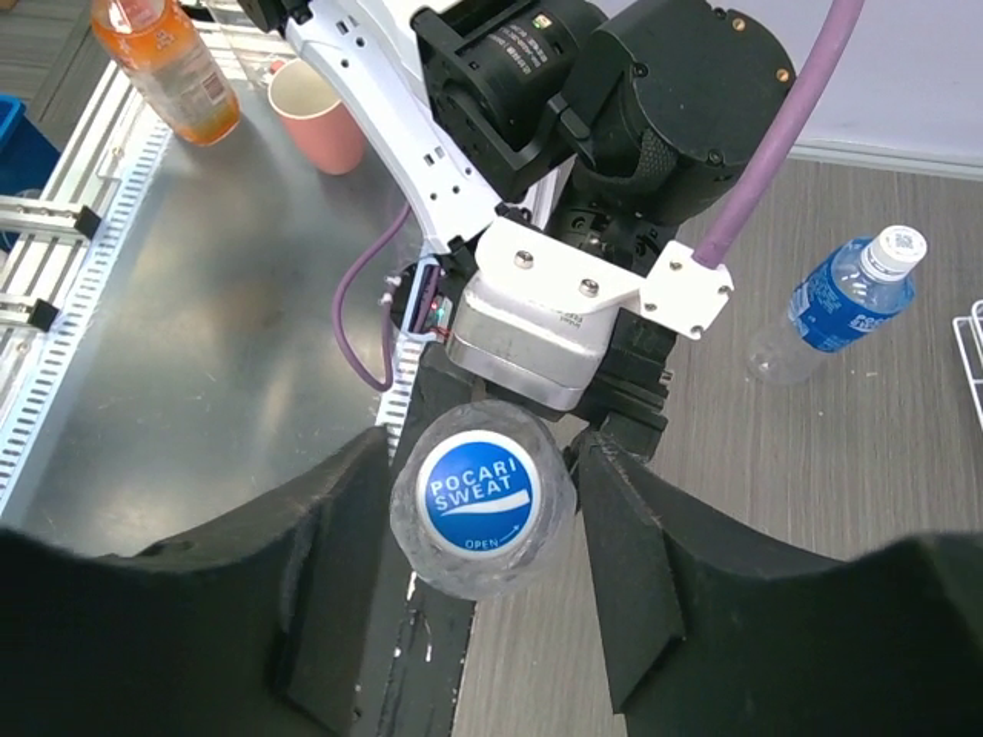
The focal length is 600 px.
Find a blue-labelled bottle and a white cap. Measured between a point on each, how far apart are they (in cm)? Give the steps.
Blue-labelled bottle: pixel (862, 284), depth: about 40.9 cm
White cap: pixel (896, 252), depth: about 38.6 cm
Gap across the image: about 2.0 cm
Depth gap = 40.9 - 38.6 = 2.3 cm
Straight-line distance = sqrt(gap across the image^2 + depth gap^2) = sqrt(2.0^2 + 2.3^2) = 3.0 cm
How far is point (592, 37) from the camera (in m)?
0.197
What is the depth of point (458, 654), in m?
0.509
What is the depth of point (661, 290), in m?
0.158
